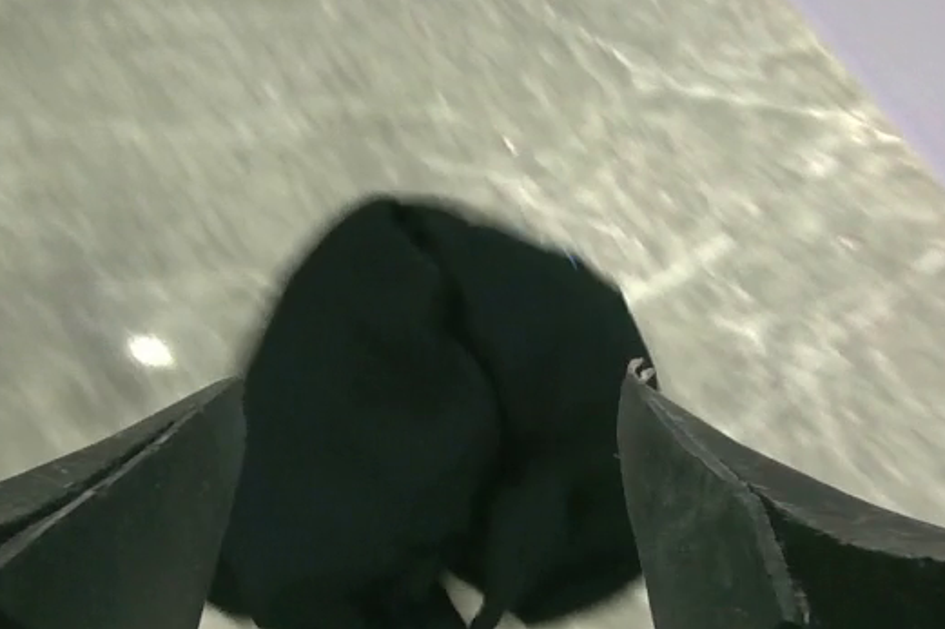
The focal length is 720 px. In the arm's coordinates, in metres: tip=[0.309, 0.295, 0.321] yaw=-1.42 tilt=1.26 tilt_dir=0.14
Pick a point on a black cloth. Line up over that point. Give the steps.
Black cloth: pixel (436, 368)
Going straight down, the gripper lands at: (435, 514)
Error right in the picture: about -0.001 m
Error up in the picture: about 0.071 m
Picture right, in the arm's axes = (cos(yaw), sin(yaw)) = (cos(-1.42), sin(-1.42)) = (0.150, -0.989)
Picture up, in the arm's axes = (-sin(yaw), cos(yaw)) = (0.989, 0.150)
Move = error right * picture right + error up * picture up = -0.001 * (0.150, -0.989) + 0.071 * (0.989, 0.150) = (0.070, 0.012) m
Goal = tip + move = (0.309, 0.295) + (0.070, 0.012) = (0.379, 0.307) m
Distance to move = sqrt(0.070^2 + 0.012^2) = 0.071 m
Lined up before moving (within 0.02 m)? 0.071 >= 0.02, so no
